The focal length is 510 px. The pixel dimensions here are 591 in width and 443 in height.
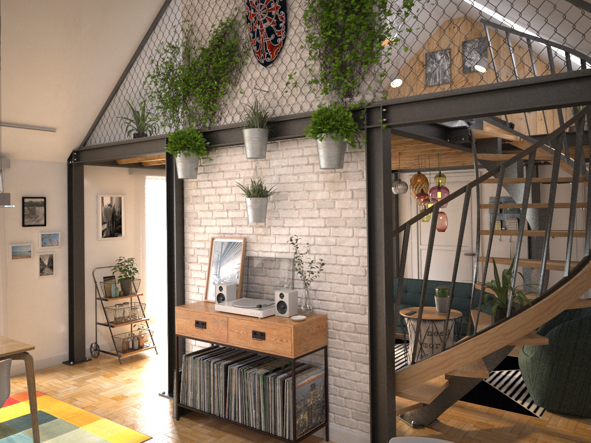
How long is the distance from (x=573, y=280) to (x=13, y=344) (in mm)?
4161

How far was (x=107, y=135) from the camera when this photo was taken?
6.14m

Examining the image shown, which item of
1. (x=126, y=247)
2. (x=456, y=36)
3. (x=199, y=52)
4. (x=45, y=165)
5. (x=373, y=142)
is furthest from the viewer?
(x=456, y=36)

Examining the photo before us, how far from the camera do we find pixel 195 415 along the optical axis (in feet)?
14.5

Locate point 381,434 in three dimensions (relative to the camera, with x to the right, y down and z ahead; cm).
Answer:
(61, 167, 362)

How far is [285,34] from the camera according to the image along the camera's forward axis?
4185mm

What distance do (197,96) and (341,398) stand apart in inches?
113

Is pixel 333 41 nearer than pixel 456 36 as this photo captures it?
Yes

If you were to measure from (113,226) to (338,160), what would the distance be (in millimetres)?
3997

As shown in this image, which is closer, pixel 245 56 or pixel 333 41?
pixel 333 41

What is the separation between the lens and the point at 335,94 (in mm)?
3893

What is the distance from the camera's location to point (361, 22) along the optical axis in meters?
3.65

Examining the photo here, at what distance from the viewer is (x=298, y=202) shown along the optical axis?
4.13 m

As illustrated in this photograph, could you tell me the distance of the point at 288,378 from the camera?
372cm

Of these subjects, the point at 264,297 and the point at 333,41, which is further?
the point at 264,297

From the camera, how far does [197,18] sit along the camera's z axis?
4.86m

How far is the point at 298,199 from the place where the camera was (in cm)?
413

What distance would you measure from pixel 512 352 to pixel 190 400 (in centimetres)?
401

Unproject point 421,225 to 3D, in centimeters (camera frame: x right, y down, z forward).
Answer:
(209, 42, 849)

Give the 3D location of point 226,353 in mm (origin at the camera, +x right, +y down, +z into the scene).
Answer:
(-579, 1295, 4295)

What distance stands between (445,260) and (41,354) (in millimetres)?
5885

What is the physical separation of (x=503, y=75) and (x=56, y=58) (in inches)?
240

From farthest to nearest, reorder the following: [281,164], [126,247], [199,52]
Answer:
1. [126,247]
2. [199,52]
3. [281,164]
